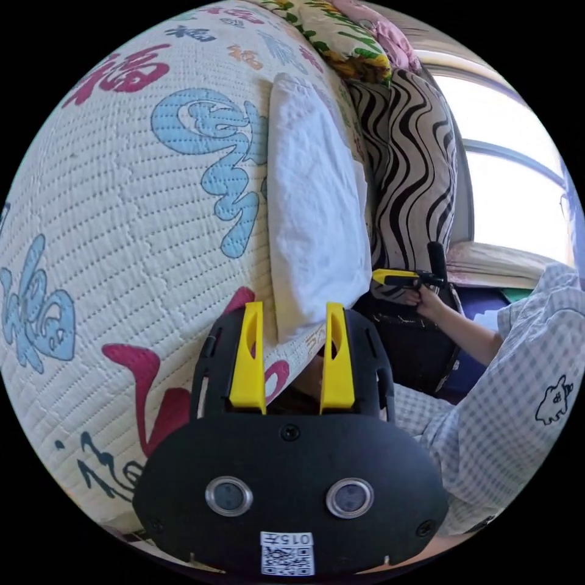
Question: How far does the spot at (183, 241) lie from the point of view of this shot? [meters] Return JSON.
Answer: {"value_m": 0.098}

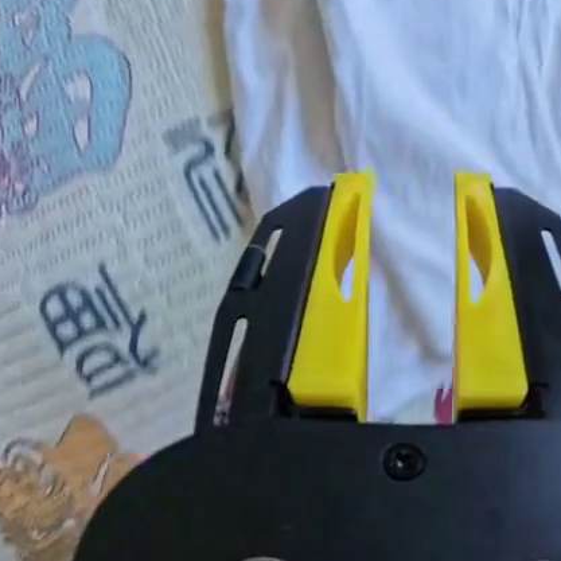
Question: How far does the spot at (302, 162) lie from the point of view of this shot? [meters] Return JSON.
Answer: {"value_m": 0.242}

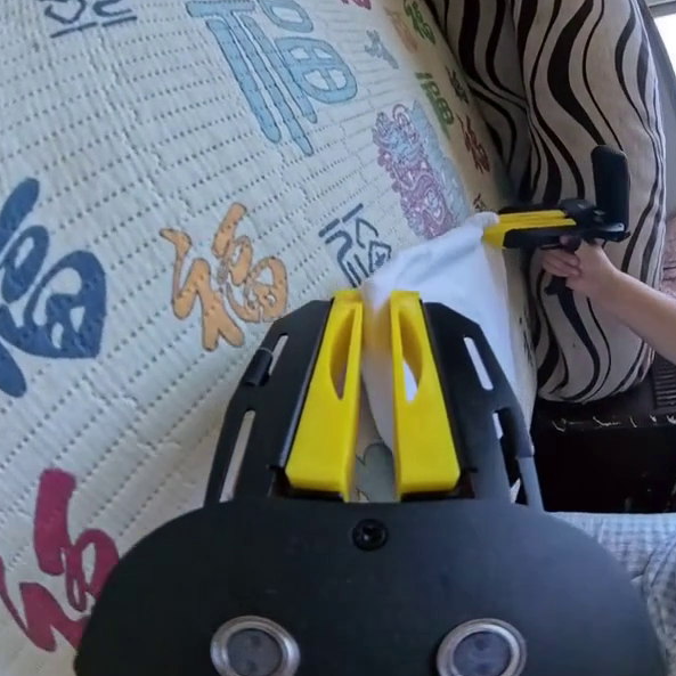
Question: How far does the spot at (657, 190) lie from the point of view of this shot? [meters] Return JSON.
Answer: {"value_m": 0.350}

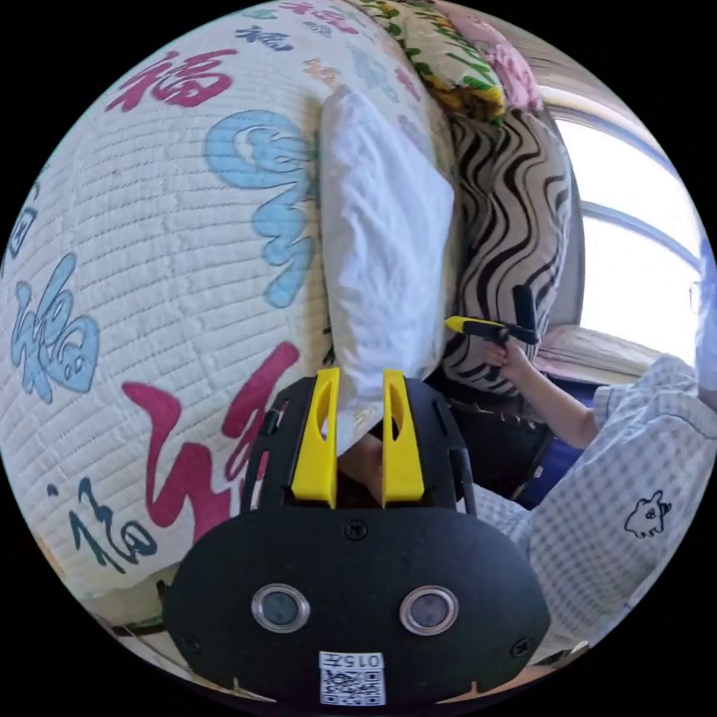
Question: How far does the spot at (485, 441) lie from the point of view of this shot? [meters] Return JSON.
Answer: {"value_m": 0.561}

